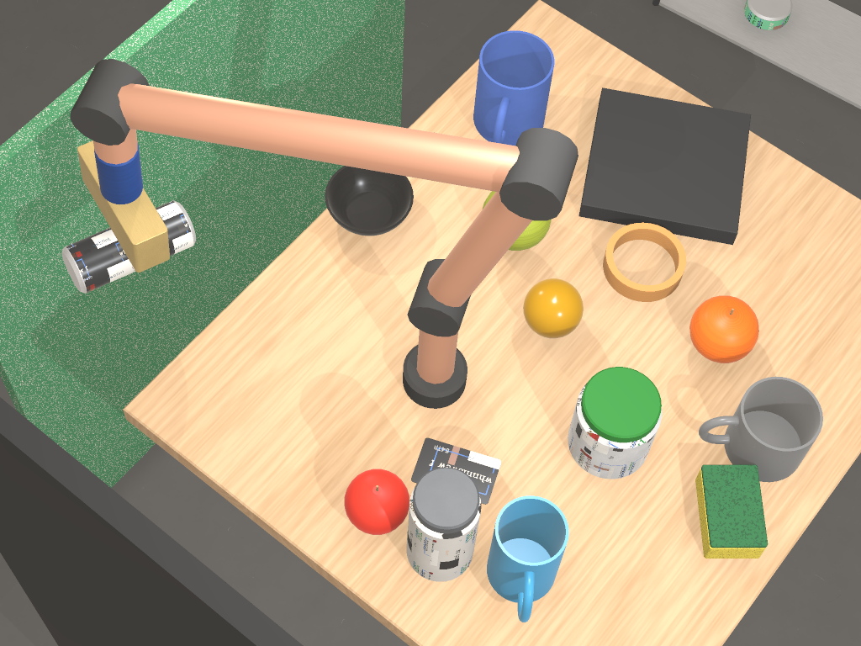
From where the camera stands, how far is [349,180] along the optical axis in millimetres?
1730

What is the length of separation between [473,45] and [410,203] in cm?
111.3

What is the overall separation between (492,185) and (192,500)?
1192 millimetres

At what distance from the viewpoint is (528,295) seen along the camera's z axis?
5.342 ft

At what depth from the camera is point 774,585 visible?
88.70 inches

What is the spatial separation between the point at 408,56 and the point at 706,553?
1.437 meters

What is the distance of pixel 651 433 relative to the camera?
150.9 cm

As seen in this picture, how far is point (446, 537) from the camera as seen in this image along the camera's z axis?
4.597 feet

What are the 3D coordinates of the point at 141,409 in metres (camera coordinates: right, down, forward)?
(-0.312, 0.093, 1.597)

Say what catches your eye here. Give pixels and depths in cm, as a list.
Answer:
- ball (553,308): 160.5 cm

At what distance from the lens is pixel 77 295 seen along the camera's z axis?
1.849 meters

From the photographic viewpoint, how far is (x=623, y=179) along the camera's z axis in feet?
5.691

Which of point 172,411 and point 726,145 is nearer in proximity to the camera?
point 172,411

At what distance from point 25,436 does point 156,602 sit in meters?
0.174

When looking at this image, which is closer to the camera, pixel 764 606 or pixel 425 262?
pixel 425 262

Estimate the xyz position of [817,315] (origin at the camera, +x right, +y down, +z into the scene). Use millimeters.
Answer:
(442, -9, 1686)

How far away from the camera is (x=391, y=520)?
1496mm

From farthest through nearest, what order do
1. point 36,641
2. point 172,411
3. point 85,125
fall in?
point 36,641 → point 172,411 → point 85,125
